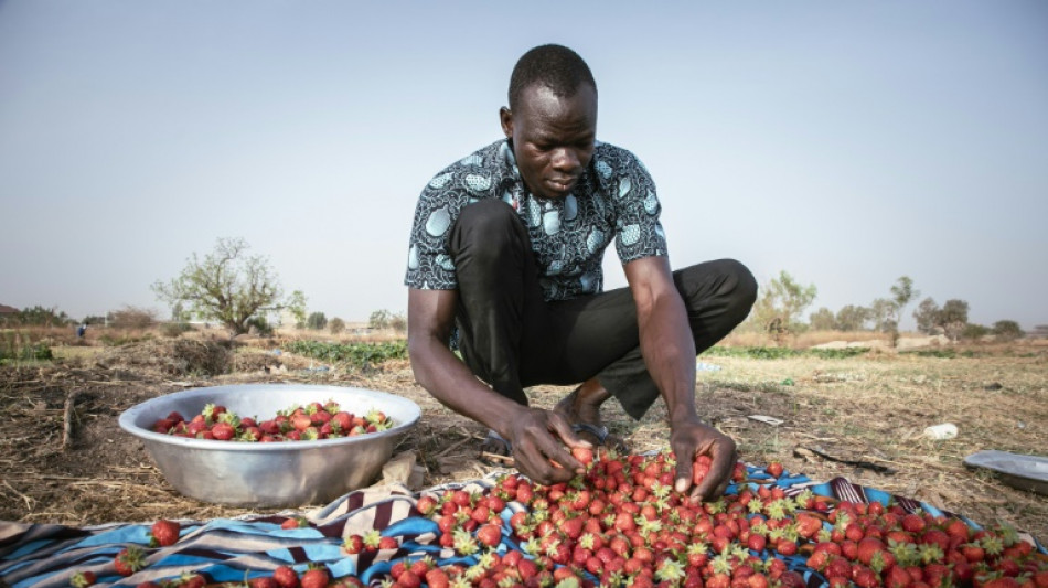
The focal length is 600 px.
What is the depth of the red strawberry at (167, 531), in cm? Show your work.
Opposite edges: (150, 532), (180, 532)
Real size ≈ 8.4 cm
Size in the image = 180 - 150 = 30 px
Distance = focal length × real size / size in the image = 600 × 8.4 / 30 = 168.0 cm
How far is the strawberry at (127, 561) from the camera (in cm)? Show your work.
Opposite edges: (113, 560), (144, 560)
Real size ≈ 7.7 cm
Size in the image = 144 - 113 = 31 px
Distance = focal length × real size / size in the image = 600 × 7.7 / 31 = 149.0 cm
